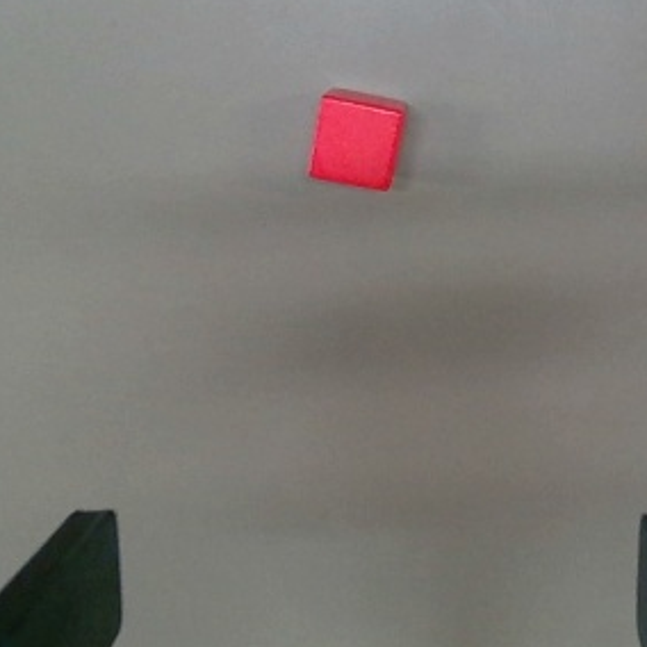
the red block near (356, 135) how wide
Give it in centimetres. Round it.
5cm
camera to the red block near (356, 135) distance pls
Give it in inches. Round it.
20in
